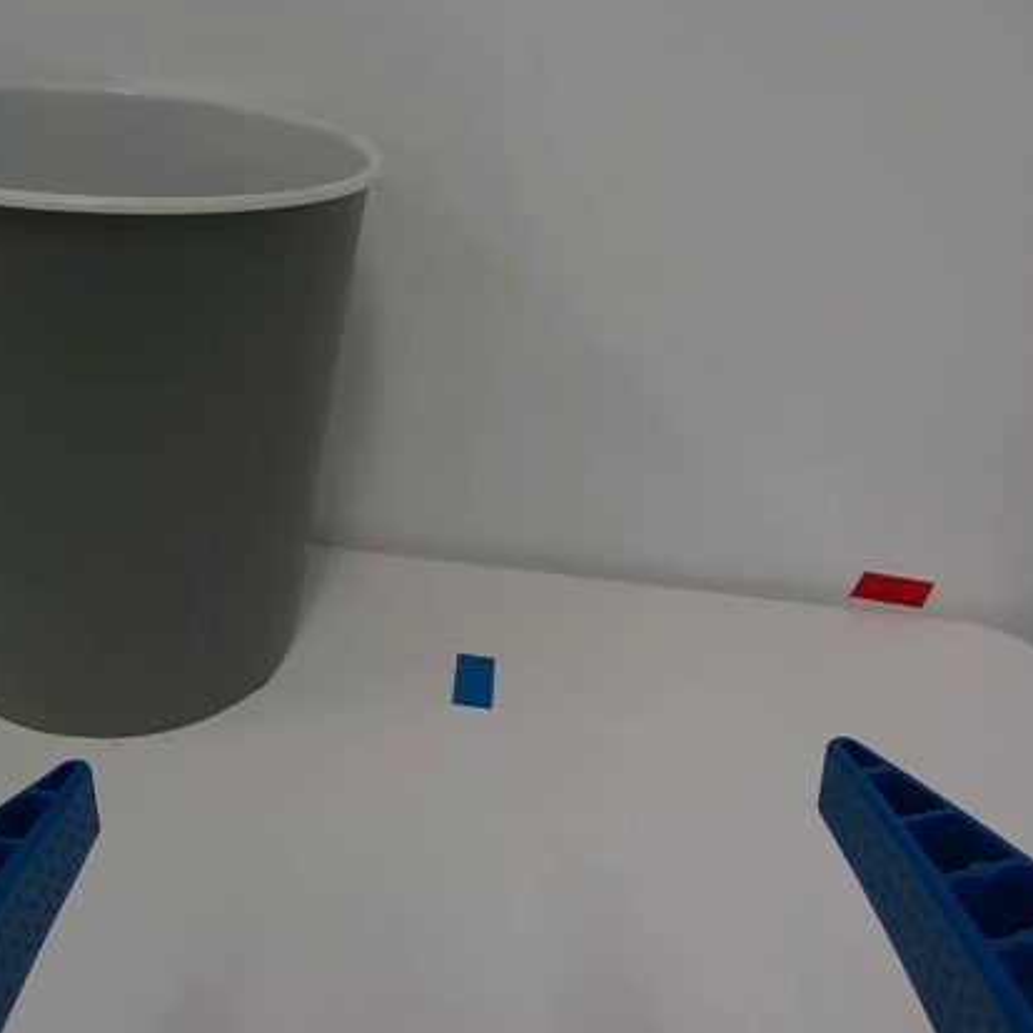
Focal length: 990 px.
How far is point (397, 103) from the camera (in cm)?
44.7
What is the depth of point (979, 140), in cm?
44.7
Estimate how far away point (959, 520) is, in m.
0.55
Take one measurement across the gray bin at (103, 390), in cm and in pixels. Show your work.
Real size ~ 28.3 cm
Opposite edges: (122, 93), (122, 734)
Apparent size = 734 - 93 = 641 px
